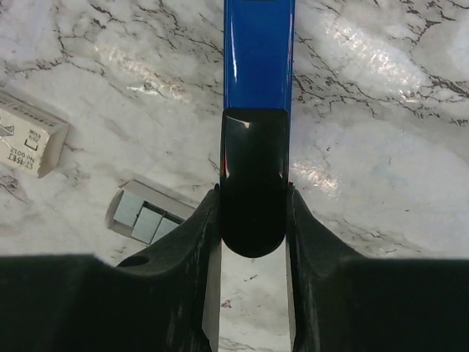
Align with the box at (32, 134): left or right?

left

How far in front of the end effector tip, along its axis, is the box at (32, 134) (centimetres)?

3.5 cm

